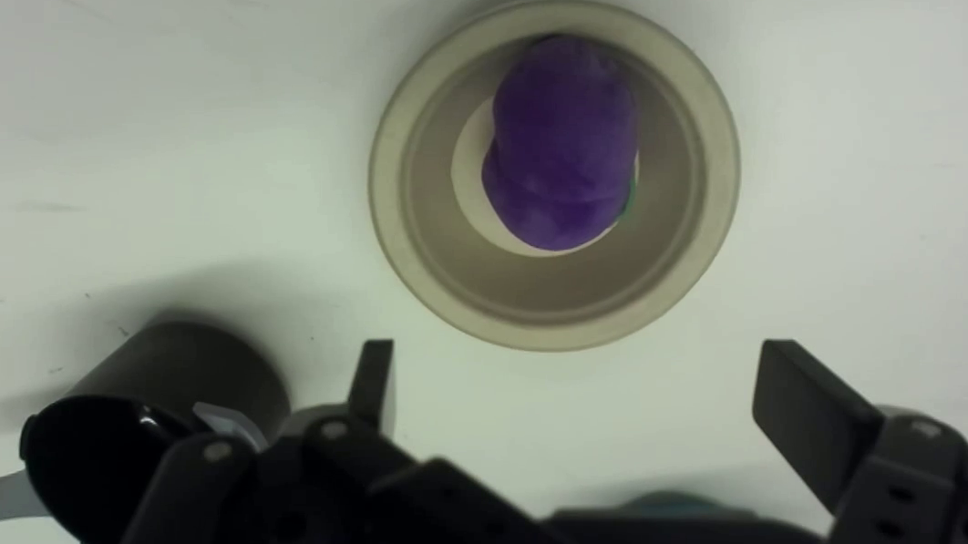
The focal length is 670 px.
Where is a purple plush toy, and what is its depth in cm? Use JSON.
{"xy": [577, 176], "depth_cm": 25.4}
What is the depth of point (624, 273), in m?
0.314
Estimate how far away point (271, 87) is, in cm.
31.6
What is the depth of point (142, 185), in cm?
34.5
